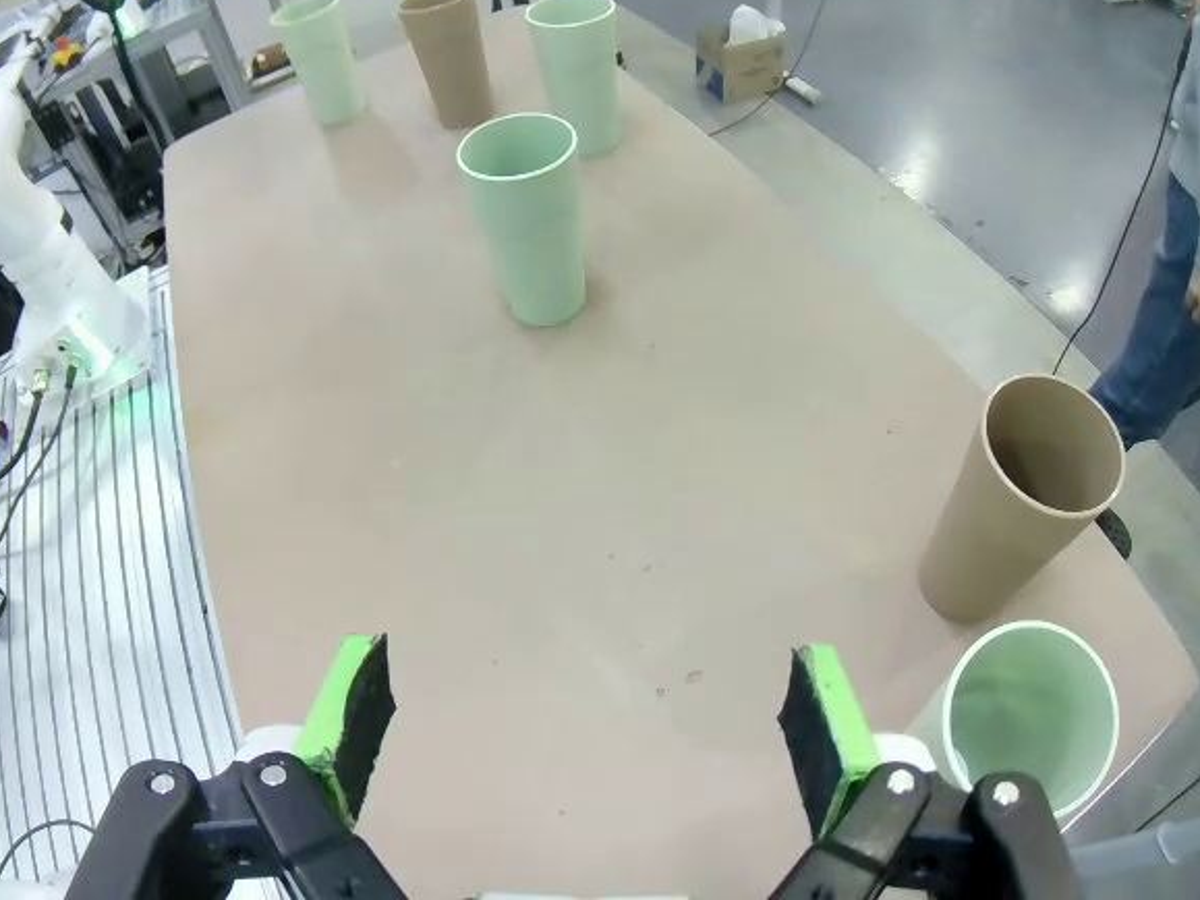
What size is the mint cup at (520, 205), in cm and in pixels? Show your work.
Physical span ≈ 17.3 cm
Opposite edges: (515, 114), (528, 324)
Apparent span = sqrt((528 - 515)^2 + (324 - 114)^2) = 210 px
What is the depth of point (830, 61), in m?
2.451
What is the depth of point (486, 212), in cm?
52.7
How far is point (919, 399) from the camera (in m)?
0.519
